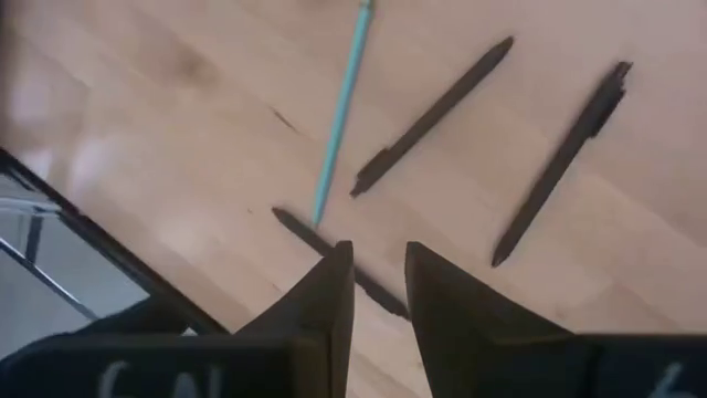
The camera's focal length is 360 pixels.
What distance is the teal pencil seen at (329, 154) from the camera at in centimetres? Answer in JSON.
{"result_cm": 27.2}

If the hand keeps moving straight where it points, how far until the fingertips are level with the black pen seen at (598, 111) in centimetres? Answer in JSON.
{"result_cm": 11.2}

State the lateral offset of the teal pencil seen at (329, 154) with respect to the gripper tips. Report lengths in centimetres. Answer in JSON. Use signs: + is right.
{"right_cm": -2.8}

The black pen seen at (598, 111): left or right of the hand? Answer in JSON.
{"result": "right"}

